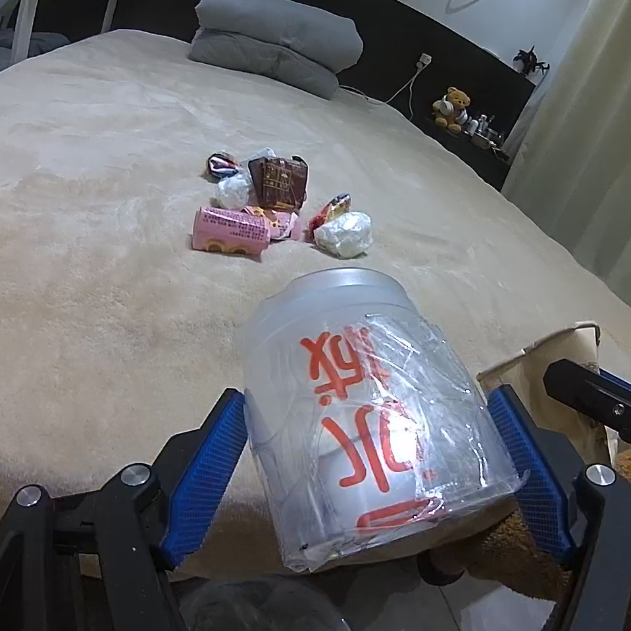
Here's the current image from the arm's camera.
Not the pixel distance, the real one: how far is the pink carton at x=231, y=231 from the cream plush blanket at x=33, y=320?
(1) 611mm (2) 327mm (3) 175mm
3
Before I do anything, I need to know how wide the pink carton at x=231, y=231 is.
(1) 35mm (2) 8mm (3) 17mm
1
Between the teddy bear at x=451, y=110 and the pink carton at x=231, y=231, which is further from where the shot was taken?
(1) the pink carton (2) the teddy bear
2
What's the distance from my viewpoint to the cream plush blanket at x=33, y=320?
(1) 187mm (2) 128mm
1
